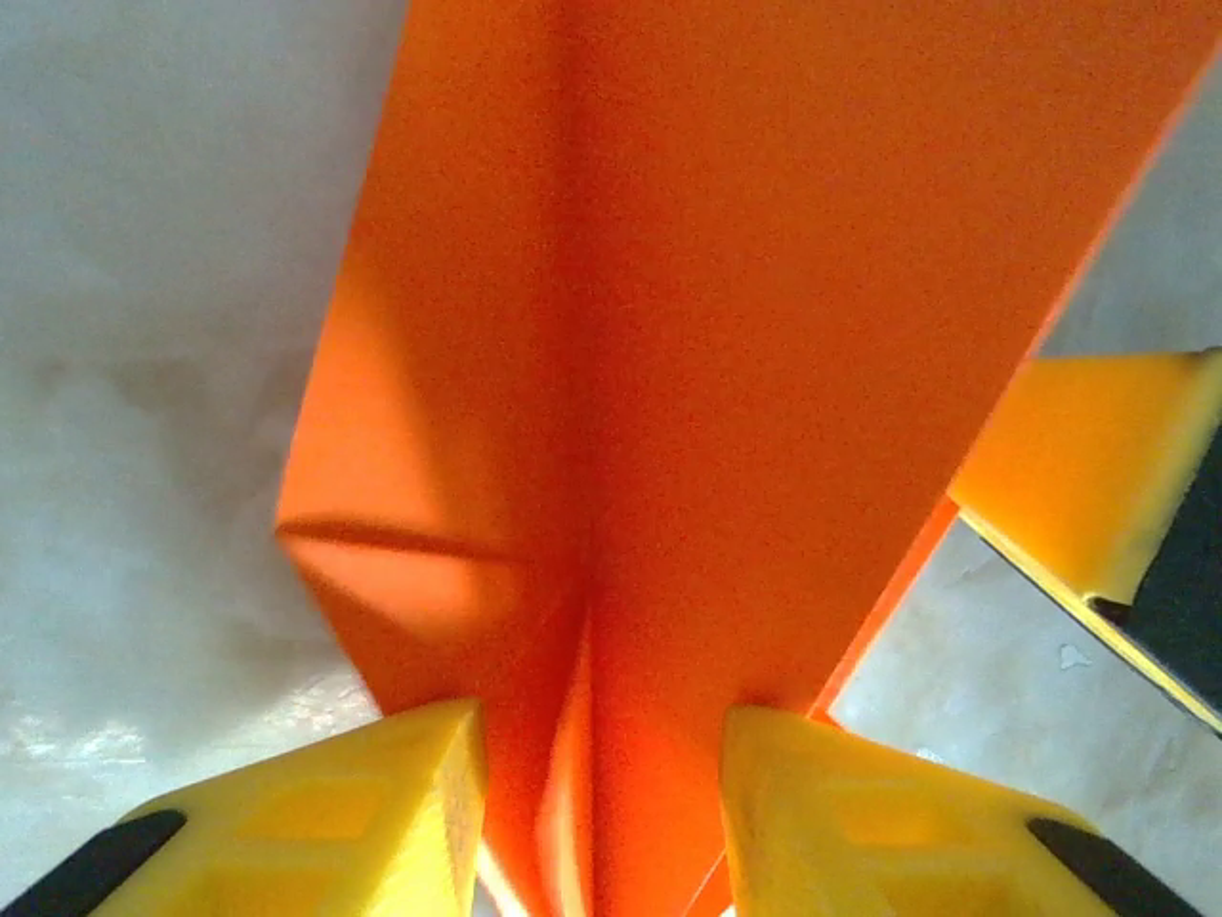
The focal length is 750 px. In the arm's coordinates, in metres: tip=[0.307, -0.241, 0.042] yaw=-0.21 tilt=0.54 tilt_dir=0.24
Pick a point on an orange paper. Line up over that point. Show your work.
Orange paper: at (701, 276)
Spot straight below the gripper: (548, 679)
Error right in the picture: about 0.015 m
Error up in the picture: about 0.056 m
Picture right, in the arm's axes = (cos(yaw), sin(yaw)) = (cos(-0.21), sin(-0.21)) = (0.978, -0.208)
Picture up, in the arm's axes = (-sin(yaw), cos(yaw)) = (0.208, 0.978)
Move = error right * picture right + error up * picture up = 0.015 * (0.978, -0.208) + 0.056 * (0.208, 0.978) = (0.026, 0.052) m
Target = tip + move = (0.307, -0.241) + (0.026, 0.052) = (0.333, -0.189) m
Distance to move = sqrt(0.026^2 + 0.052^2) = 0.058 m
Lined up before moving (within 0.02 m)? 0.058 >= 0.02, so no
